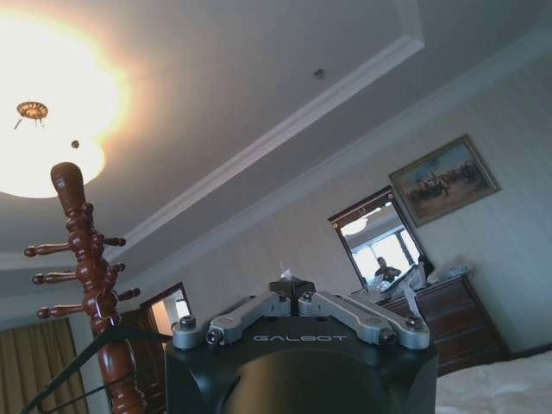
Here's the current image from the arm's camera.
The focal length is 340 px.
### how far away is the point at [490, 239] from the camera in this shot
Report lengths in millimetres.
3060

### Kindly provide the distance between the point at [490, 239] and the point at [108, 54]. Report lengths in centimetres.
331.4

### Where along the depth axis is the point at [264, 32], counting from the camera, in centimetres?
198.7

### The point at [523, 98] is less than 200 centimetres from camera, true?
no

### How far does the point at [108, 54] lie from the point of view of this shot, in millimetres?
1713

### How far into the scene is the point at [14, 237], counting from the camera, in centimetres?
294.1

